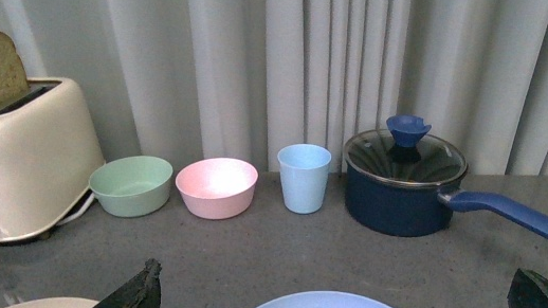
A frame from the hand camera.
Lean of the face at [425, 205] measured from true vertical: 4 degrees
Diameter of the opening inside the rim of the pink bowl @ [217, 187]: 0.11 metres
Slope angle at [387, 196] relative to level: 84 degrees
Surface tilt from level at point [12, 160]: 88 degrees
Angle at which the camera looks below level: 27 degrees
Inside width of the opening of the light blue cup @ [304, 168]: 0.07 metres
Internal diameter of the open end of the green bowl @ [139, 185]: 0.11 metres
